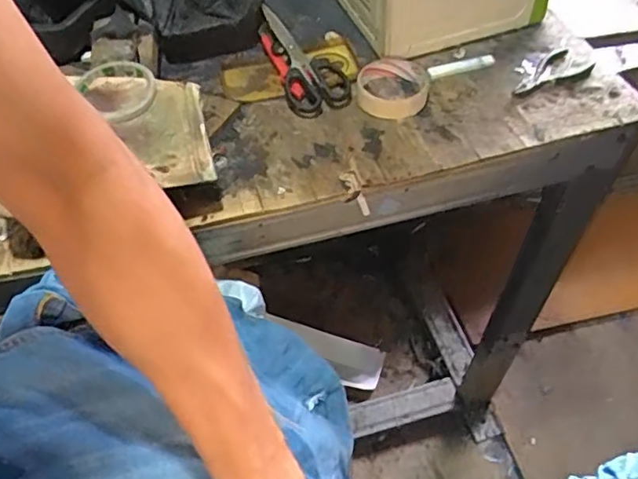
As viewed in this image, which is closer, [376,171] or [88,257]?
[88,257]

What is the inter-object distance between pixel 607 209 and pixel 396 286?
628 millimetres

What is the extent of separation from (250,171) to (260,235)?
7.0 cm

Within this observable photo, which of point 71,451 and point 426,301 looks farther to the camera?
point 426,301

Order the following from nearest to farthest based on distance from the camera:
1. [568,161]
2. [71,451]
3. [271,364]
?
[71,451], [271,364], [568,161]

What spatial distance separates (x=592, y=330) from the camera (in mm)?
1400

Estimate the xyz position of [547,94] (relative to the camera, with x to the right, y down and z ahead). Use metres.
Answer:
(0.259, -0.165, 0.676)

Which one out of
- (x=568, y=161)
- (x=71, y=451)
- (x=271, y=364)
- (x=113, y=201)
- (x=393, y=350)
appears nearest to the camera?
(x=113, y=201)

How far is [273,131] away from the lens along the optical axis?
0.653 meters

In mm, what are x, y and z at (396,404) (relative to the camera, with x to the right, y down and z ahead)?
(167, 355, 1267)

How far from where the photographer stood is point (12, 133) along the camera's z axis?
26.4 cm

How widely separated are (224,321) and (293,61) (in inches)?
16.63

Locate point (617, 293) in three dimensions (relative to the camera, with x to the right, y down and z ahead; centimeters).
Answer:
(73.2, 13.2, 146.6)

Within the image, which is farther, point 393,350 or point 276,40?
point 393,350

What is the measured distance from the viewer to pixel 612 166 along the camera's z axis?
0.702m

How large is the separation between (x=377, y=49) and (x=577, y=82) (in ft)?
0.760

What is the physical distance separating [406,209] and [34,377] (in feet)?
1.359

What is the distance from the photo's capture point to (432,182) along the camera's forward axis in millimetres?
631

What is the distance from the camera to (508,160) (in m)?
0.643

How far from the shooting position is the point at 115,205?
0.307 m

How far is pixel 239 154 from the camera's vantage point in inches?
24.83

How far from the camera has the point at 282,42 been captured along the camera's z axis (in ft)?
2.291

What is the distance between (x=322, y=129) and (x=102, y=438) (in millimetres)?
391
